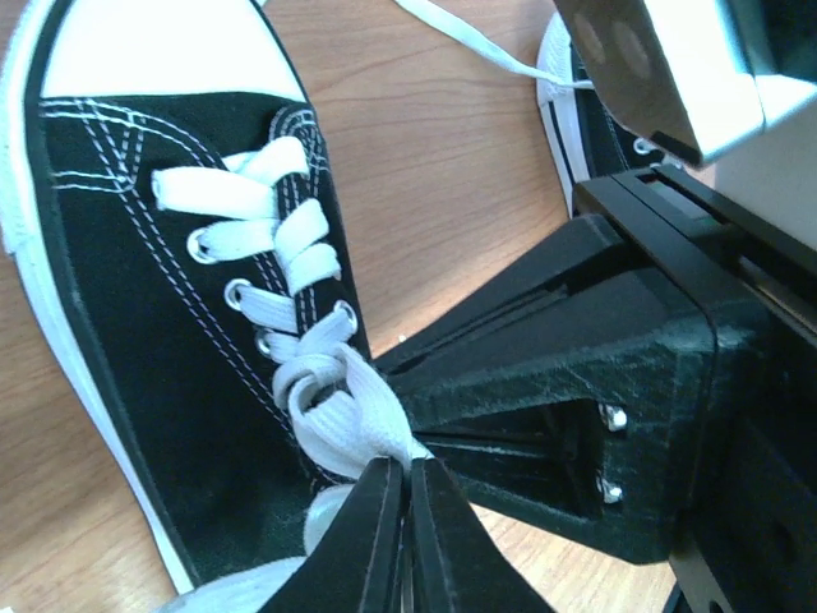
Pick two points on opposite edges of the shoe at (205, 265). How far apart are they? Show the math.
True span ≈ 8.2 cm
Endpoints: (39, 320), (339, 221)
Span in pixels = sqrt((339 - 39)^2 + (320 - 221)^2) = 316 px
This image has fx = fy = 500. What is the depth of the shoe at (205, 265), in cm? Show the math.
Depth = focal length * true span / span in pixels = 500 * 8.2 / 316 = 13.0 cm
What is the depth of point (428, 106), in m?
0.25
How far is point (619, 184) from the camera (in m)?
0.12
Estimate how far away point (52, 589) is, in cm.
12.4
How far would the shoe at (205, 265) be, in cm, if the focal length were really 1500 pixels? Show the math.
Depth = focal length * true span / span in pixels = 1500 * 8.2 / 316 = 38.9 cm
